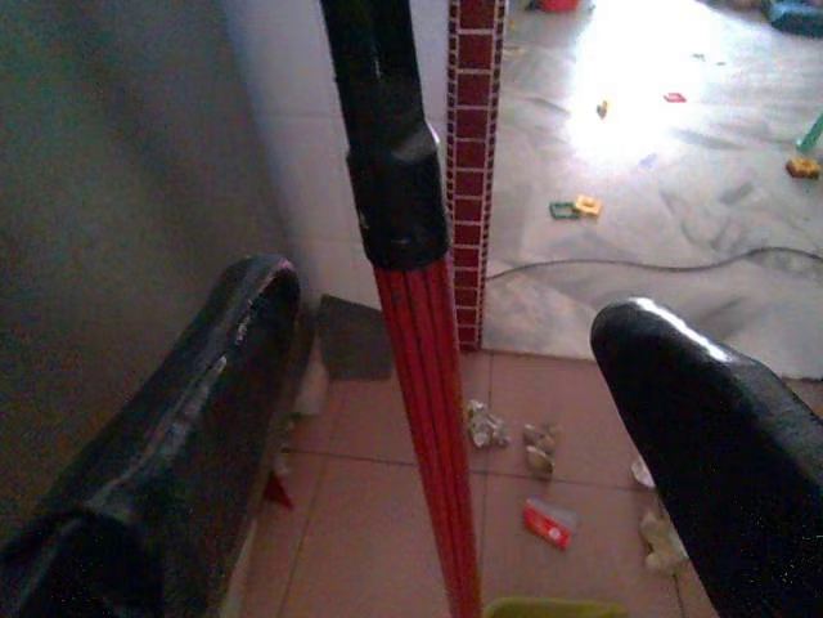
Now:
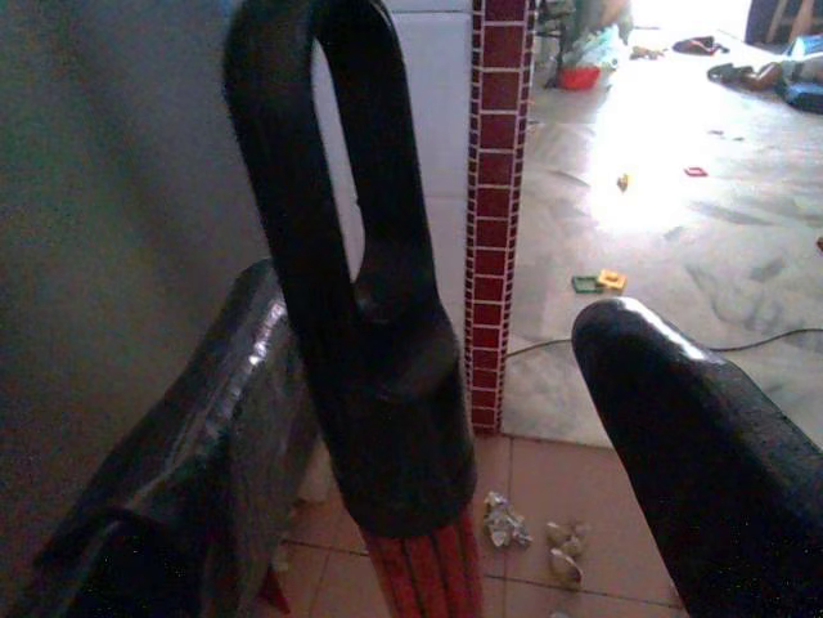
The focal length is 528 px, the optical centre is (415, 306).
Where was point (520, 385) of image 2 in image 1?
[499, 306]
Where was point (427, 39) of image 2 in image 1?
out of view
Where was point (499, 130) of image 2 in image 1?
[476, 51]
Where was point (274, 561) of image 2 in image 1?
[276, 468]
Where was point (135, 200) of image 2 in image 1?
[133, 120]
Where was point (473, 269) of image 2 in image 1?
[453, 191]
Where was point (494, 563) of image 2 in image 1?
[476, 460]
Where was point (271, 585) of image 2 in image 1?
[275, 486]
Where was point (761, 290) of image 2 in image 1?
[730, 212]
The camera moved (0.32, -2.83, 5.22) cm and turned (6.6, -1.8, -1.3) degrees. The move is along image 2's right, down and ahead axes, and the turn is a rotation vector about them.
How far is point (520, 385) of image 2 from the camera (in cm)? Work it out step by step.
In image 1: (499, 306)
Lens distortion: small
Without the rotation = (499, 306) rotated by (-6.6, 1.8, 1.3) degrees = (516, 369)
Shift in y = 369 - 385 = -16 px
Pixels from centre = 369 - 306 = 63 px
Depth = (focal length * move down - pixels from centre * move ahead) / shift = (528 * (-2.83) - 63 * 5.22) / (-16) = (-1494.24 - 328.86) / (-16) = -1823.1 / (-16) = 113.9 cm
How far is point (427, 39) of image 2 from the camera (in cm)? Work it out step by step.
In image 1: out of view, so can't triangulate
Depth: about 64.5 cm
